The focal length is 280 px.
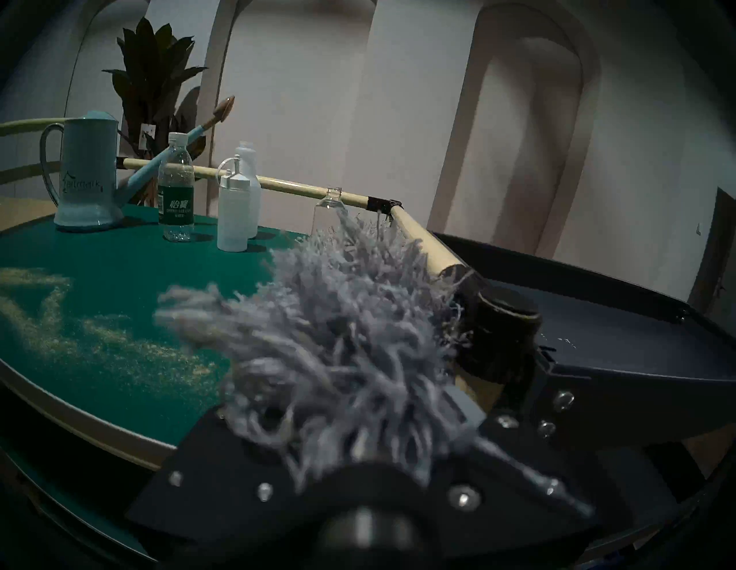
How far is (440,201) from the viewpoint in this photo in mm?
1645

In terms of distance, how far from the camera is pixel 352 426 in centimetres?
6.4

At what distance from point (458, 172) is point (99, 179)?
162.8cm

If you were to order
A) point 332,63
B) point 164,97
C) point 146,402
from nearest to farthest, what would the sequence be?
point 146,402
point 164,97
point 332,63

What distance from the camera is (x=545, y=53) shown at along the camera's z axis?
1331 millimetres

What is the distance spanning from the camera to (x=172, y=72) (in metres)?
1.108

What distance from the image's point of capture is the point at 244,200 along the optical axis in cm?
45.6

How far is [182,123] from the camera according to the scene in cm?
125.3

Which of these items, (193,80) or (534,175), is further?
(534,175)

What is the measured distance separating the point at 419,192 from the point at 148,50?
1.441m

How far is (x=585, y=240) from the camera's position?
4.995 feet

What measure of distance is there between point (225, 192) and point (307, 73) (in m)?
1.376

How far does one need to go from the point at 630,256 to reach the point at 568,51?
4.452ft

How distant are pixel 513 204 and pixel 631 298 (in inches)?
52.85

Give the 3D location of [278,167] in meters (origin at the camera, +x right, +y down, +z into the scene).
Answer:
(-0.492, -0.673, 1.561)

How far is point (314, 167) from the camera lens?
1560mm

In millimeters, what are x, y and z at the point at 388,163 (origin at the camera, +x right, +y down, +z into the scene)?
(124, -614, 1382)

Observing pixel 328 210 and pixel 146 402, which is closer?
pixel 146 402

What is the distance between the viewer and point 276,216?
5.452 ft

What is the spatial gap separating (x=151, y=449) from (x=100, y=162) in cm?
53.9

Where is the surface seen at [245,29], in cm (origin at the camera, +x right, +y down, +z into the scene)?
(-66.0, -142.5, 128.6)

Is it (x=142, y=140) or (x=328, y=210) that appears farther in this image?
(x=142, y=140)

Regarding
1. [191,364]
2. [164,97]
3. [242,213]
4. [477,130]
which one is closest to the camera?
[191,364]
